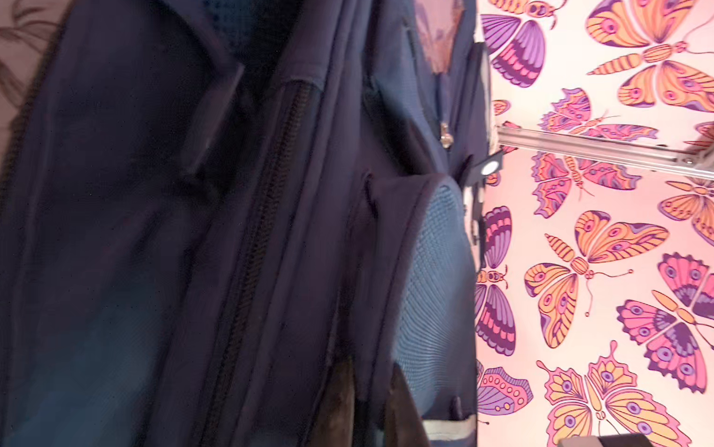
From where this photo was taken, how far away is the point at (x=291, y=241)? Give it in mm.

~87 mm.

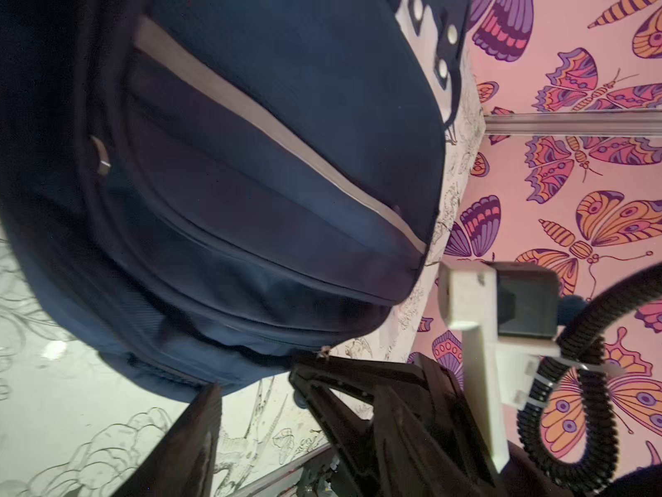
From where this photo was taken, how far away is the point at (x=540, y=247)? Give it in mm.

~697 mm.

